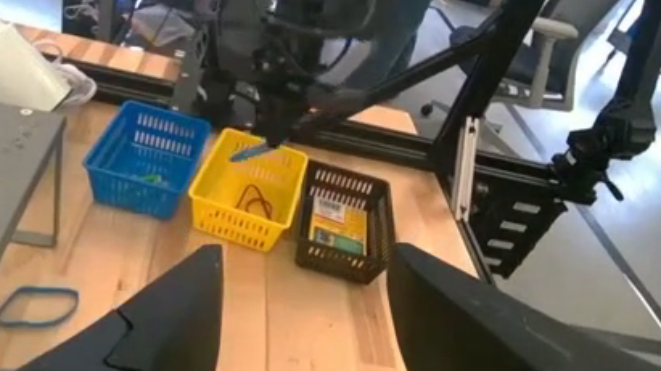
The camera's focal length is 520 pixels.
distance from camera to the spot at pixel (634,199) (centimetres)?
Answer: 312.0 centimetres.
how far away is the spot at pixel (100,251) from the camera in this shot
Give it in centimetres.
Answer: I'd estimate 51.0 centimetres.
Please report the distance between the lens and the spot at pixel (523,299). Give it in centimetres.
Answer: Depth: 210.5 centimetres.
Is the spot at pixel (68,320) farther from the camera than the spot at pixel (287,246)? (yes/no)
Answer: no
